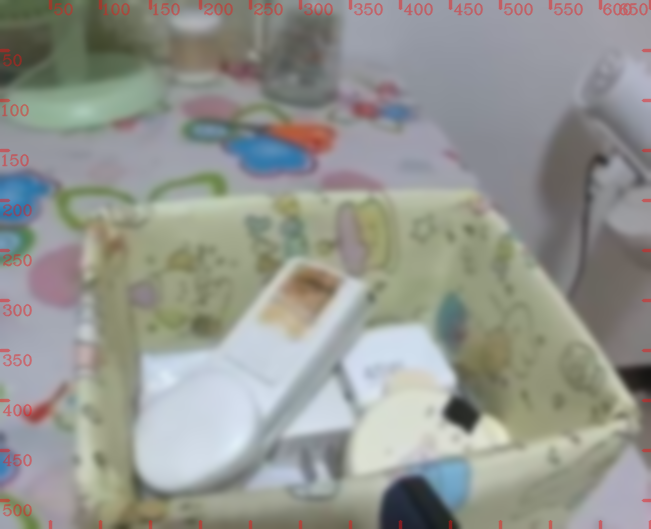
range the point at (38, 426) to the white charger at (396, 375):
0.178 metres
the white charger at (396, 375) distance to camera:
0.285 metres
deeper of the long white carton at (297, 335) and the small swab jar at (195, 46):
the small swab jar
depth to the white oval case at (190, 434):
0.216 metres
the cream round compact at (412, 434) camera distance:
0.258 metres
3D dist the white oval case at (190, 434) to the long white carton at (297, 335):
0.065 metres
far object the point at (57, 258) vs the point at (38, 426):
the point at (57, 258)
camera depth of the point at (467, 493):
0.173 metres
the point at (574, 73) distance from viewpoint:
0.800 metres
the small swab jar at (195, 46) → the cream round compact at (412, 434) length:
0.494 metres
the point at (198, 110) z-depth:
0.576 metres
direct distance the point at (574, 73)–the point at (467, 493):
0.783 metres
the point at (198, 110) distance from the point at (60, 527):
0.437 metres
